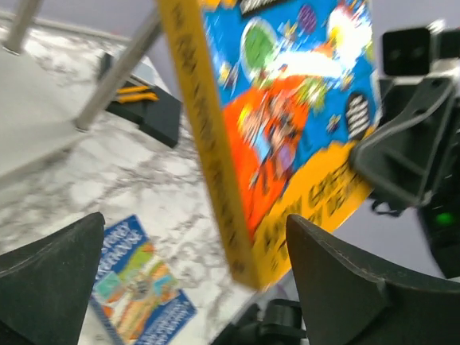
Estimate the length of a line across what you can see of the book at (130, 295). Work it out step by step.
True size ≈ 13.1 cm
Edges: (99, 316), (169, 271)
Size in the image = sqrt((169 - 99)^2 + (316 - 271)^2) = 83 px
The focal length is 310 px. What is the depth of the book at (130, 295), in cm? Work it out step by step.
Depth = focal length * true size / size in the image = 310 * 13.1 / 83 = 48.9 cm
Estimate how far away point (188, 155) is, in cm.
77.9
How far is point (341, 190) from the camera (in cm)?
18.5
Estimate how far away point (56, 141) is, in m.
0.456
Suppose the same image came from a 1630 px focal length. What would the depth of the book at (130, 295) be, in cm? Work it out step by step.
Depth = focal length * true size / size in the image = 1630 * 13.1 / 83 = 257.3 cm
